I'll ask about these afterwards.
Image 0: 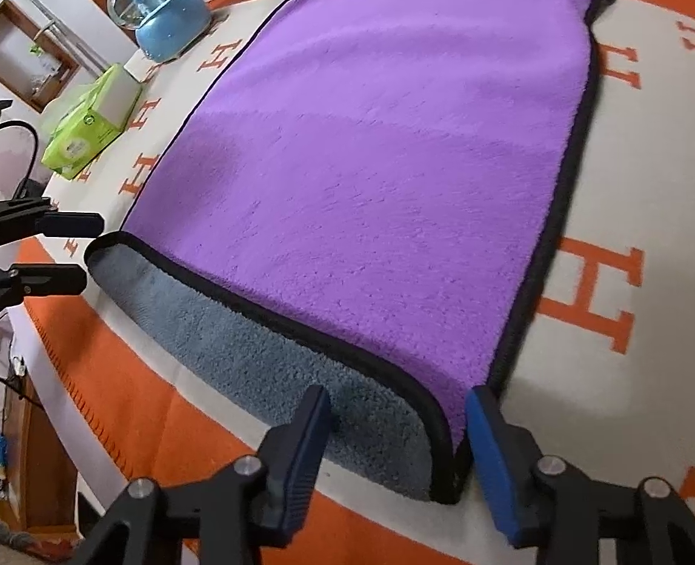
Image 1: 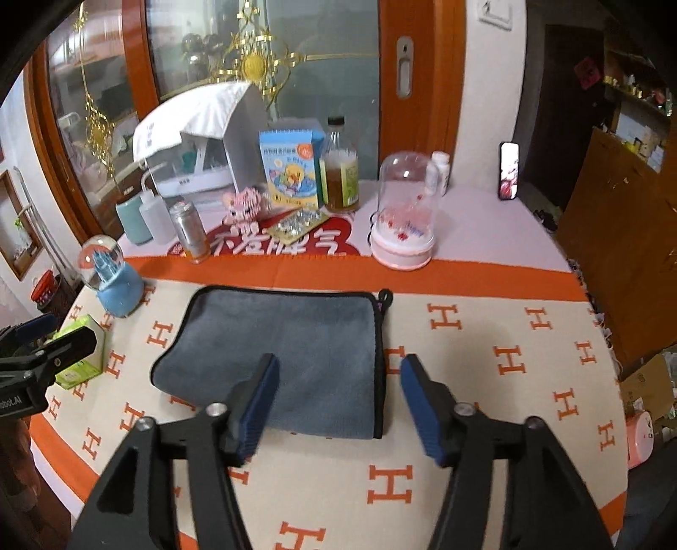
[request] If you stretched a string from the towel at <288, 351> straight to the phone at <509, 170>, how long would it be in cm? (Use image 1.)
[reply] 67.4
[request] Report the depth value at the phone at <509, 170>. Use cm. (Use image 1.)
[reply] 51.9
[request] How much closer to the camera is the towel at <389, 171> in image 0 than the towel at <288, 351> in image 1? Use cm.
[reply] 13.4
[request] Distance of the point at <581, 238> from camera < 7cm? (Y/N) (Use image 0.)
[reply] N
